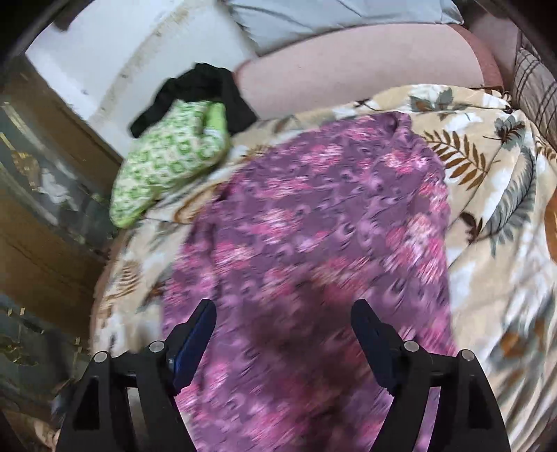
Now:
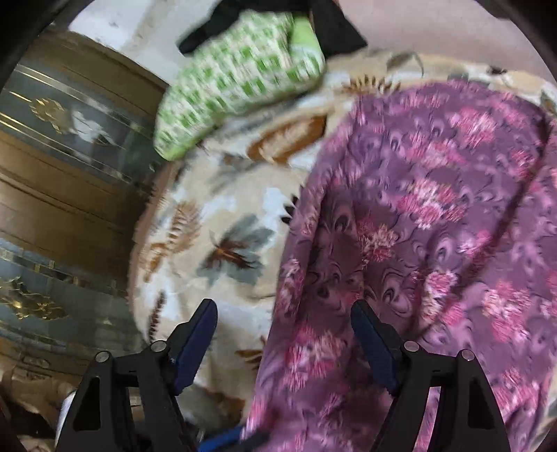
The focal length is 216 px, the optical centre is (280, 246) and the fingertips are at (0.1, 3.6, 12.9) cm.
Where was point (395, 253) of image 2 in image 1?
[250, 263]
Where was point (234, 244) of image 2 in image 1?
[161, 284]
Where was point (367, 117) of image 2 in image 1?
[244, 177]
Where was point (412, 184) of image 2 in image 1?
[264, 214]
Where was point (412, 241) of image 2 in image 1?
[264, 254]
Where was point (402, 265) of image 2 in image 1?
[256, 271]
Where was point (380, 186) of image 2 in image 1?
[237, 220]
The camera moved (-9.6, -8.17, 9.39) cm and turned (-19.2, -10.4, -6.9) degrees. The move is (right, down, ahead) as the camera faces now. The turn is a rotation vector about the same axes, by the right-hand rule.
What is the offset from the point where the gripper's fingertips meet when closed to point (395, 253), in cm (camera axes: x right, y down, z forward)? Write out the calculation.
Match in image 1: (250, 263)
Lens distortion: too large to triangulate
Depth ≈ 18.6 cm
Right of the camera ≈ 11.1 cm
Down from the camera ≈ 0.6 cm
From the fingertips = (right, down, depth) - fingertips = (11.1, 0.6, 18.6) - (0.1, 3.6, 12.9) = (11.0, -3.0, 5.7) cm
Between the fingers? no
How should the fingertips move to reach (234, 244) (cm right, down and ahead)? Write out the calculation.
Match in image 1: (161, 284)
Lens distortion: too large to triangulate
Depth ≈ 32.7 cm
Right of the camera = (x - centre x) · depth / focal length = (234 - 280) · 32.7 / 216 = -7.0 cm
Down from the camera = (y - centre y) · depth / focal length = (244 - 246) · 32.7 / 216 = -0.3 cm
From the fingertips = (right, down, depth) - fingertips = (-7.0, -0.3, 32.7) - (0.1, 3.6, 12.9) = (-7.1, -3.9, 19.8) cm
Between the fingers? no
